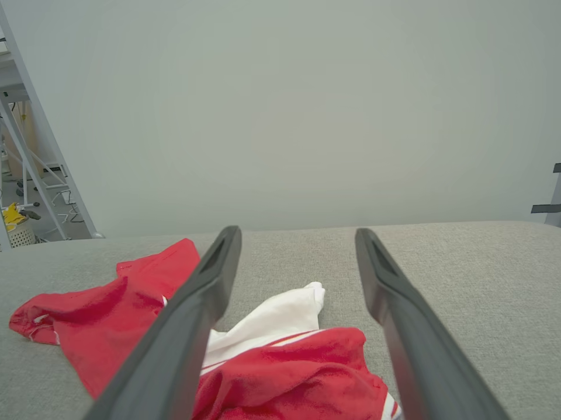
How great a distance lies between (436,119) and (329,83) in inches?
8.91

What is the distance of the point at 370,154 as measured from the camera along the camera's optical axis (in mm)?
617

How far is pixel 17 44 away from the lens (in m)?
0.65

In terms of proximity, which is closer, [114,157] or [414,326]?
[414,326]

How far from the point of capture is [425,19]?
490 mm

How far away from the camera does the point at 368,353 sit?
246 mm

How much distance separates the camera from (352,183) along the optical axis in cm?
65.2

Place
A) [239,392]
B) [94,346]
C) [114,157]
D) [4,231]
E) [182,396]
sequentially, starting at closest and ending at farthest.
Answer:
[182,396], [239,392], [94,346], [114,157], [4,231]

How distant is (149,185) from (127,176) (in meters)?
0.06

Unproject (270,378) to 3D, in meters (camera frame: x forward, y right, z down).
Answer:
(0.174, -0.006, 0.103)

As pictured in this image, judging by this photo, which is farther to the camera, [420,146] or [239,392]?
[420,146]

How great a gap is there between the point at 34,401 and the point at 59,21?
2.398ft

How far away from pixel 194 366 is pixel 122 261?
0.44m

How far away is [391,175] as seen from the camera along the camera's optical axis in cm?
62.9

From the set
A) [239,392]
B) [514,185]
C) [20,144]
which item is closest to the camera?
[239,392]

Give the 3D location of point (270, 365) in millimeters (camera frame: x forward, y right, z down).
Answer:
(183, -6, 100)

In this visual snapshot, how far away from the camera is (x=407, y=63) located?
0.53m

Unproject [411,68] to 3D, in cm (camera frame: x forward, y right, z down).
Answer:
(52.9, 24.8, -26.8)

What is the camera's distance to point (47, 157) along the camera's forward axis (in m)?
2.75

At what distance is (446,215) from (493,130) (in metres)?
0.20

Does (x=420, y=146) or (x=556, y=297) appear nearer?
(x=556, y=297)

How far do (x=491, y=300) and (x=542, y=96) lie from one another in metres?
0.47

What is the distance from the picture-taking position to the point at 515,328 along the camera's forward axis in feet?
0.82
